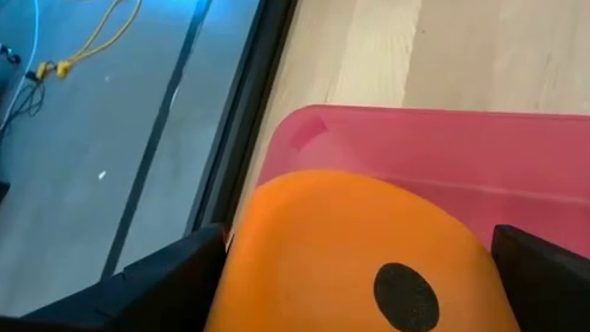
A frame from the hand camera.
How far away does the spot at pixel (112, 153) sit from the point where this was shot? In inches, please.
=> ~76.7 in
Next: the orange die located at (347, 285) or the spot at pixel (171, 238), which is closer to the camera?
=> The orange die located at (347, 285)
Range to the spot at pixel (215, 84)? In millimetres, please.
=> ~1766 mm
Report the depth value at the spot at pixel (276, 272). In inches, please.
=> ~3.1 in
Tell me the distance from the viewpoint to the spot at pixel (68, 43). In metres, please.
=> ~2.650 m
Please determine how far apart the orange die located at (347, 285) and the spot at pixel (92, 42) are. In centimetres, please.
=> ~286.3 cm
